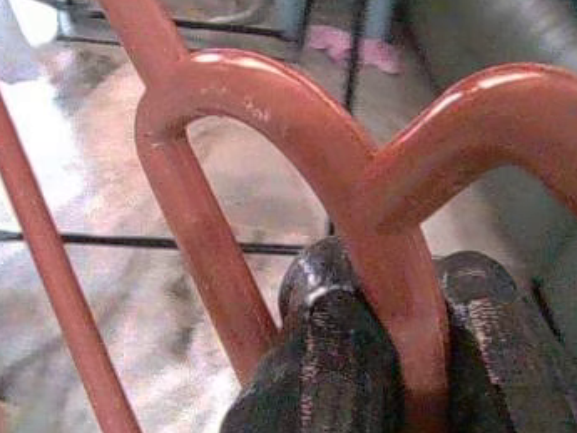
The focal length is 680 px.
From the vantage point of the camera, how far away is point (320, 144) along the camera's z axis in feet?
0.229

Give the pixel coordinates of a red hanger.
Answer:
(293, 99)

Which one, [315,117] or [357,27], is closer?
[315,117]

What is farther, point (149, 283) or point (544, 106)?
point (149, 283)

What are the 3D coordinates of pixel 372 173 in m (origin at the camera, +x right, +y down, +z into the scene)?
(0.008, -0.004, 0.067)

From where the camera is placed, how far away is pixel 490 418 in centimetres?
6.2

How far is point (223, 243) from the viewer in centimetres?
9.7

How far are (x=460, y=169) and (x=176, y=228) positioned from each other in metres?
0.049

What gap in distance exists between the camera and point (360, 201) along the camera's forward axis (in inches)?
2.69

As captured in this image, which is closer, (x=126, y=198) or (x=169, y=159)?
(x=169, y=159)

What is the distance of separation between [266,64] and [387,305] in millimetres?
29

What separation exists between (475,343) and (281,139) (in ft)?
0.097

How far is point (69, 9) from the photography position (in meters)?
1.554

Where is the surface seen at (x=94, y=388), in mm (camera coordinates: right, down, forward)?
(-44, 40, 156)

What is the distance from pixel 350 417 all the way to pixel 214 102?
1.56 inches

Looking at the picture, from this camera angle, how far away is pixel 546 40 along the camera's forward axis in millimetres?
1014

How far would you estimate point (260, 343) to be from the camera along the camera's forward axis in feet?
0.309

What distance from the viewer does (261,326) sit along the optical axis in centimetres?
9.5
